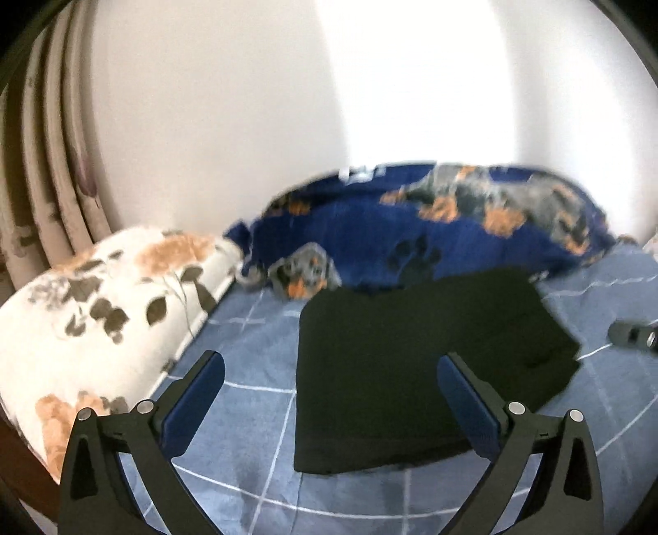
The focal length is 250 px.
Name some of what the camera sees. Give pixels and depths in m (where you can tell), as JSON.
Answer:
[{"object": "floral pillow", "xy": [95, 313]}, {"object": "navy dog-print blanket", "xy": [432, 231], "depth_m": 0.340}, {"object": "bed", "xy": [255, 342], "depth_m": 0.334}]

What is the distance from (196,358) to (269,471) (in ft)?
0.709

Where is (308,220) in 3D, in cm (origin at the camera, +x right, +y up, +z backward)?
(-3.8, 10.4, -44.2)

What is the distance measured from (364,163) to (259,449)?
1.656 feet

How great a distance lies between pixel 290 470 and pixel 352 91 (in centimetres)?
58.8

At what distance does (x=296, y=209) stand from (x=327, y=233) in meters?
0.124

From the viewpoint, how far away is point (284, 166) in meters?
0.493

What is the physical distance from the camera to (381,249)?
35.7 cm

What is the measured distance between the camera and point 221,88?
15.77 inches

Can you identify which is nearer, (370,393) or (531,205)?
(370,393)

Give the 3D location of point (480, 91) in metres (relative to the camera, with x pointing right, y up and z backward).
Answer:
(0.314, 0.388, -0.346)

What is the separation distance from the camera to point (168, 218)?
0.582 metres

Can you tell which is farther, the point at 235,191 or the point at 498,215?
the point at 235,191

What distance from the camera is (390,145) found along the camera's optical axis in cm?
44.6

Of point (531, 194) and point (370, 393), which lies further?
point (531, 194)

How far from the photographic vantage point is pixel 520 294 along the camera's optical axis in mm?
247

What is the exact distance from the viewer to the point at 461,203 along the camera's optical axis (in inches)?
13.74

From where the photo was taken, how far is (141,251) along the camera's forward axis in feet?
1.429
